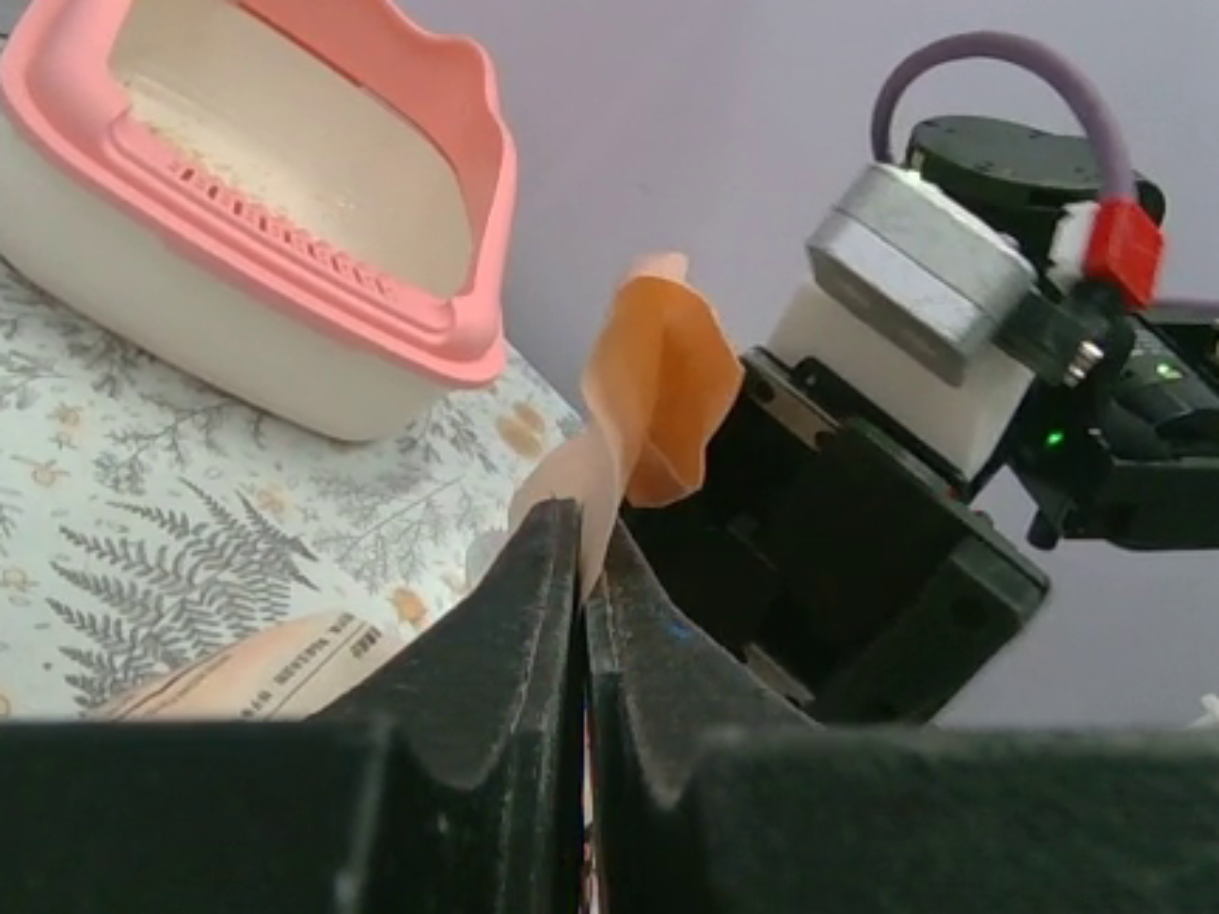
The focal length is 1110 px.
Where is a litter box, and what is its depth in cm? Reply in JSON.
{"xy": [176, 190], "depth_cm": 47.7}
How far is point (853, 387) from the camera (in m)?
0.267
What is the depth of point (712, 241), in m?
0.850
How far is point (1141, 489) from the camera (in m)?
0.318
